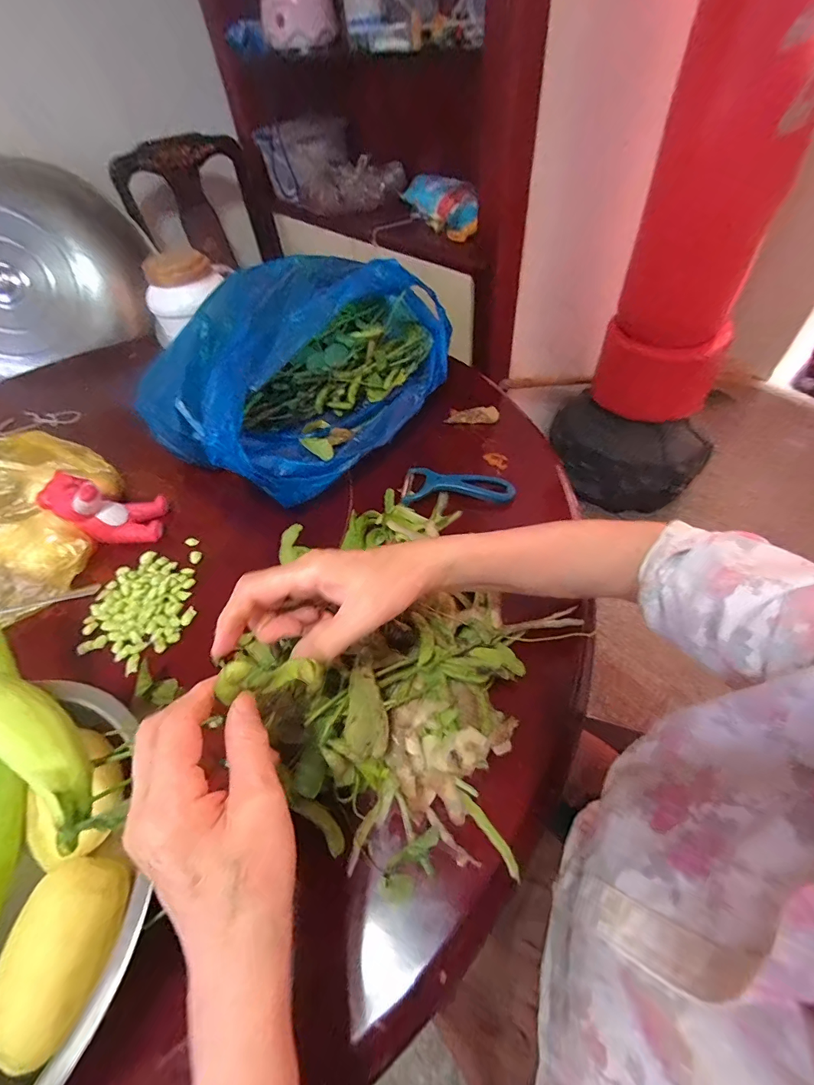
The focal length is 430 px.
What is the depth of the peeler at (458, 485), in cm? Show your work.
Opposite edges: (402, 487), (514, 487)
True span ≈ 14.7 cm
Span in the image = 514 - 402 = 112 px
Distance = focal length · true span / span in the image = 430 · 14.7 / 112 = 56.4 cm
